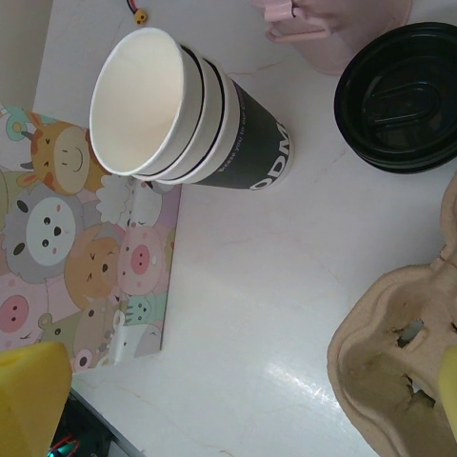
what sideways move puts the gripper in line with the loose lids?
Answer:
right: 10.4 cm
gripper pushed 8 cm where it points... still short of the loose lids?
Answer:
yes
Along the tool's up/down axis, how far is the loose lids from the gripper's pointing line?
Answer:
up: 4.1 cm
